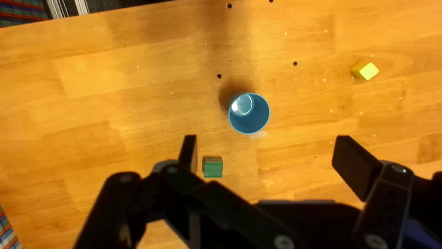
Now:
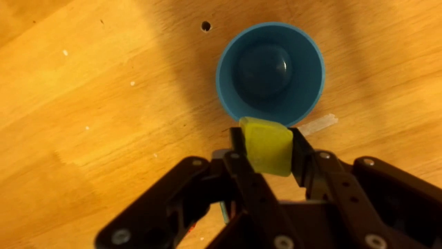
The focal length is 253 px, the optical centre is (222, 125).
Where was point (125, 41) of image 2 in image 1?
[173, 71]
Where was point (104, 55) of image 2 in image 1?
[157, 75]
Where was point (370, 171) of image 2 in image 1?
on the gripper
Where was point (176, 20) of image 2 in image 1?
[206, 69]
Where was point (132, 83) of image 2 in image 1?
[172, 93]
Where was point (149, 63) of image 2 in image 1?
[184, 87]
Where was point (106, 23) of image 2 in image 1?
[165, 59]
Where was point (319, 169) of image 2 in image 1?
on the gripper
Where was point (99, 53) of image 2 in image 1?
[154, 73]
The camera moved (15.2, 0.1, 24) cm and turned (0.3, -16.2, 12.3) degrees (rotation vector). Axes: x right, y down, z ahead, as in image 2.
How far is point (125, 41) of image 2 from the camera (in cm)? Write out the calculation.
Same point in image 1: (173, 71)
Lens distortion: small
With the camera's turn undone = (173, 71) rotated by (-0.3, 16.2, -12.3) degrees = (235, 77)
Shift in x = 235 - 125 = 110 px
Pixels from centre = 235 - 222 = 13 px
Depth = (focal length * move right - pixels from centre * move ahead) / shift = (253 * 15.2 - 13 * 24) / 110 = (3845.6 - 312) / 110 = 3533.6 / 110 = 32.1 cm
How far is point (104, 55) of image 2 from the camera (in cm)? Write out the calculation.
Same point in image 1: (157, 75)
Lens distortion: small
With the camera's turn undone = (157, 75) rotated by (-0.3, 16.2, -12.3) degrees = (221, 85)
Shift in x = 221 - 104 = 117 px
Pixels from centre = 221 - 222 = -1 px
Depth = (focal length * move right - pixels from centre * move ahead) / shift = (253 * 15.2 - (-1) * 24) / 117 = (3845.6 - (-24)) / 117 = 3869.6 / 117 = 33.1 cm
